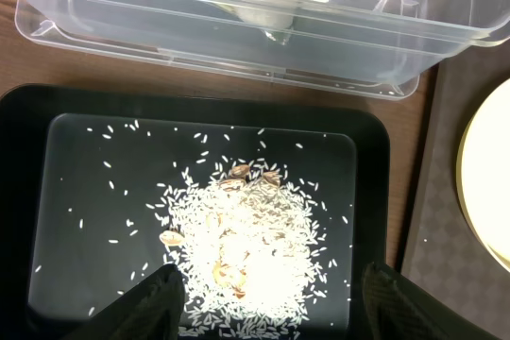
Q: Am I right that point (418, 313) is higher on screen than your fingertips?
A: no
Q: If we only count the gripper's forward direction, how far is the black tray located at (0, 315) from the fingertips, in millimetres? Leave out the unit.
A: 74
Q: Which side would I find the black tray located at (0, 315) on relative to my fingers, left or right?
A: left
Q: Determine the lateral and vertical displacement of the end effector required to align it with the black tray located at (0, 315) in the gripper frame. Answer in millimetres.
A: 187 to the left, then 111 down
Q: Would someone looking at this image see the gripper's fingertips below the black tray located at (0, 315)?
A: no
